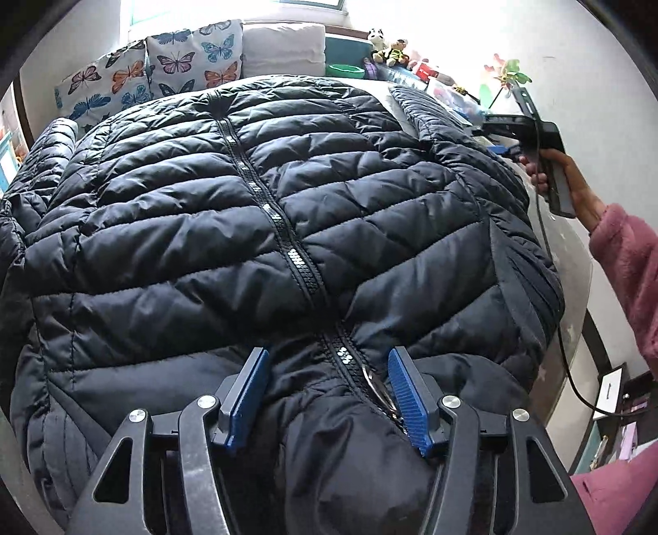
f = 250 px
<question>Give the pixel coordinates of the large black quilted puffer jacket. Not visible? Then just say "None".</question>
<answer>(x=255, y=214)</answer>
<question>Work out how far the surface at (x=147, y=303) is from the surface at (x=496, y=178). Answer in cm. Number only.</question>
<answer>35.3</answer>
